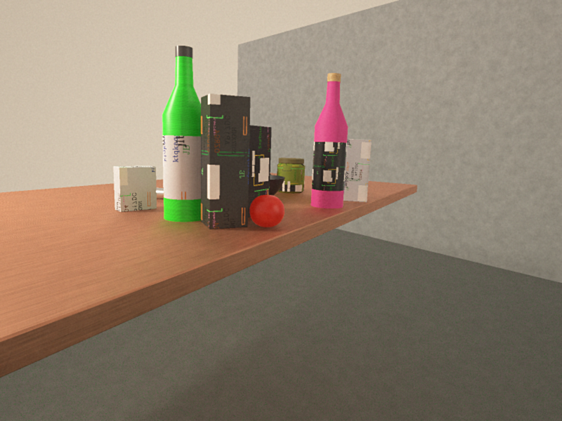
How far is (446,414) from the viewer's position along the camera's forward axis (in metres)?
1.516

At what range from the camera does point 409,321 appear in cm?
231.1

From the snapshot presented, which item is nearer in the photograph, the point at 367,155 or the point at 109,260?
the point at 109,260

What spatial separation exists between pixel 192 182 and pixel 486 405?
1.589m

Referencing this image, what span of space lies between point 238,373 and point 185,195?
1302 mm

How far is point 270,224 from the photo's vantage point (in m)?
0.645

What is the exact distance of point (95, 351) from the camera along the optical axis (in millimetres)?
1866

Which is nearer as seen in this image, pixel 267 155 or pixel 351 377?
pixel 267 155

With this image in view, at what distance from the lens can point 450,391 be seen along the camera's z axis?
1.657m

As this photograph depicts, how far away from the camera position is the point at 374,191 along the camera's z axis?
1.257 m

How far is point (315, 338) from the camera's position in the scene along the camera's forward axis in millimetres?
2070

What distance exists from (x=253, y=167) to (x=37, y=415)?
4.541 feet

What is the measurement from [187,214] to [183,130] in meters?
0.146

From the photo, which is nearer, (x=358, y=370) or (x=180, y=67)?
(x=180, y=67)

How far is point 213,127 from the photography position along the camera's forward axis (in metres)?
0.607

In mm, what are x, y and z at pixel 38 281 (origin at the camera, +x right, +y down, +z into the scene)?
(-241, 71, 383)

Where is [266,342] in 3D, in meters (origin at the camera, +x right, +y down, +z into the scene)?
(-0.075, 0.688, 2.016)
